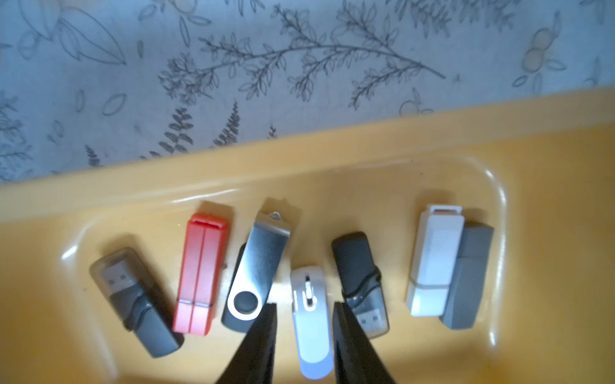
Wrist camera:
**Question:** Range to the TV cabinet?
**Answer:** TV cabinet not visible

**Question:** Find a silver swivel drive and give the pixel.
**Answer:** (258, 266)

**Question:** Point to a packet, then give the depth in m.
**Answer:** Not in frame

**Question:** Point to a red drive.
**Answer:** (200, 276)

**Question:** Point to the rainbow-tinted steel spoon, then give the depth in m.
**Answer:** No rainbow-tinted steel spoon in view

